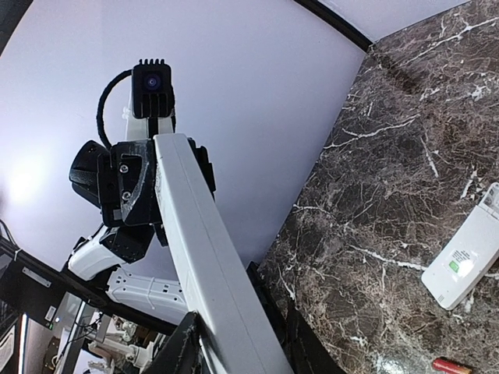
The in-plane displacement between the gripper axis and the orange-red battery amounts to 0.188 m right and 0.136 m down.
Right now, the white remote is 0.245 m from the gripper tips.
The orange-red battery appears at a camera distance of 0.166 m.
